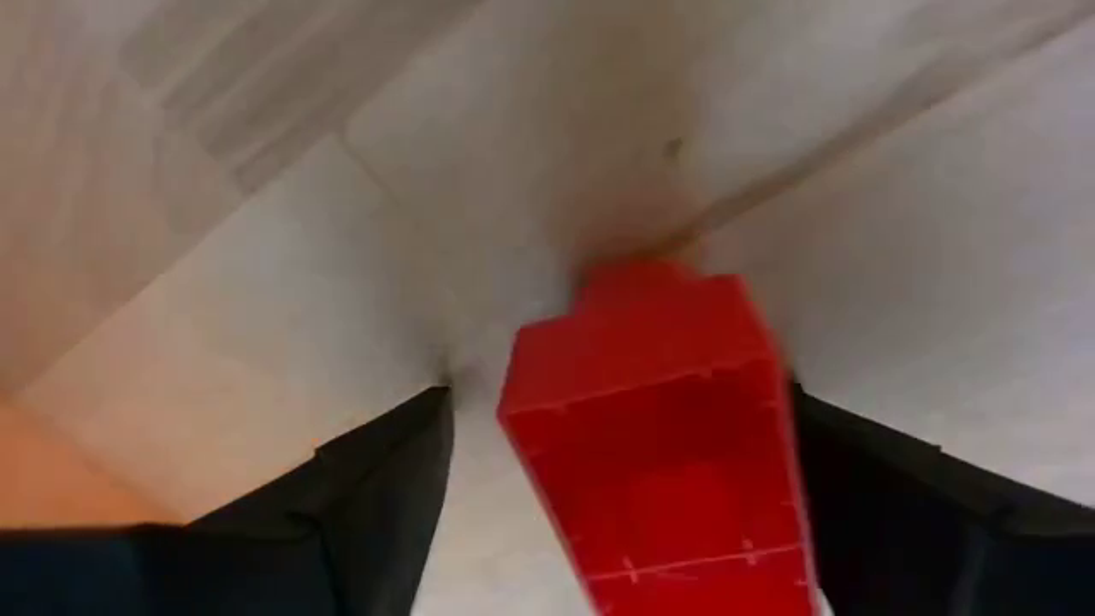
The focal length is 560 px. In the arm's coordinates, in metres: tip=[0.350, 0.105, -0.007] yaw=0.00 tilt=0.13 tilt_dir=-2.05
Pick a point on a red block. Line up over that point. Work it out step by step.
Red block: at (644, 413)
Where the gripper would land: (603, 404)
Gap right in the image ≈ 0.004 m
Gap up in the image ≈ 0.024 m
Image right, in the arm's axes = (cos(yaw), sin(yaw)) = (cos(0.00), sin(0.00)) = (1.000, 0.000)
Image up, in the arm's axes = (-sin(yaw), cos(yaw)) = (0.000, 1.000)
Move = gap right * image right + gap up * image up = 0.004 * (1.000, 0.000) + 0.024 * (0.000, 1.000) = (0.004, 0.024) m
Target = tip + move = (0.350, 0.105) + (0.004, 0.024) = (0.354, 0.129) m
Distance to move = sqrt(0.004^2 + 0.024^2) = 0.024 m
Lined up already (within 0.02 m)? 0.024 >= 0.02, so no
